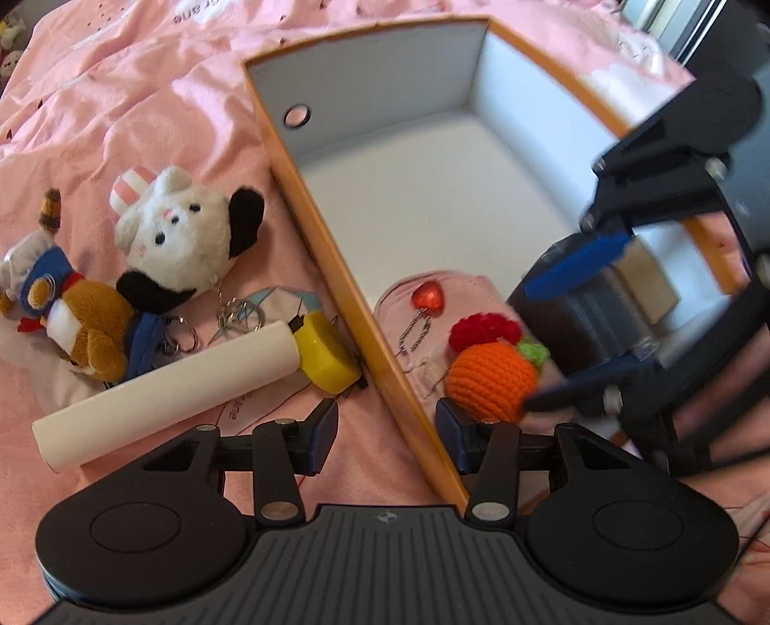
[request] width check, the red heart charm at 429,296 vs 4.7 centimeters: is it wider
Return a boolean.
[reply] False
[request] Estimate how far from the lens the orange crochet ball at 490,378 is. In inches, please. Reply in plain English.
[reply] The range from the camera to the orange crochet ball at 490,378 is 6.8 inches.
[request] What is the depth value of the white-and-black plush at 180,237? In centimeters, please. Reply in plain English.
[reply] Relative to the camera, the white-and-black plush at 180,237 sits at a depth of 17.5 centimeters.
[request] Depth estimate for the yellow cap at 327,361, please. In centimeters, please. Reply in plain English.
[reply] In this image, the depth of the yellow cap at 327,361 is roughly 20.0 centimeters.
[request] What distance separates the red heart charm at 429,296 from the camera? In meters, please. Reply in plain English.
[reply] Relative to the camera, the red heart charm at 429,296 sits at a depth of 0.212 meters.
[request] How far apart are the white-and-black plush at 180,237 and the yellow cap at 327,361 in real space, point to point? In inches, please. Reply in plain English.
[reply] As the crow flies, the white-and-black plush at 180,237 to the yellow cap at 327,361 is 4.4 inches.
